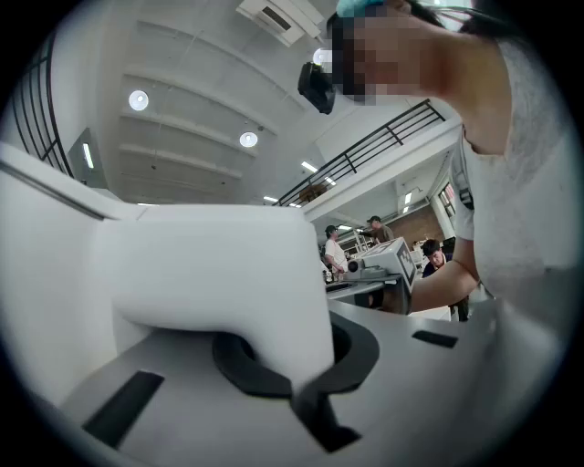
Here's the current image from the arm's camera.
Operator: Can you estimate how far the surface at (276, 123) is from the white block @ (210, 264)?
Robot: Somewhere around 4.09 m.
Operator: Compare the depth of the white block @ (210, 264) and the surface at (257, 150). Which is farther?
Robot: I'd go with the surface at (257, 150).
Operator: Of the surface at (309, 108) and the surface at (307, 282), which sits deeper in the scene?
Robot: The surface at (309, 108), I'd say.
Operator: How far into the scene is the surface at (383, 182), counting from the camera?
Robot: I'd say 2.11 m.
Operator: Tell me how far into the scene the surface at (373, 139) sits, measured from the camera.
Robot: Somewhere near 2.28 m.
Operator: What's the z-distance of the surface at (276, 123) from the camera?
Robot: That's 3.01 m.
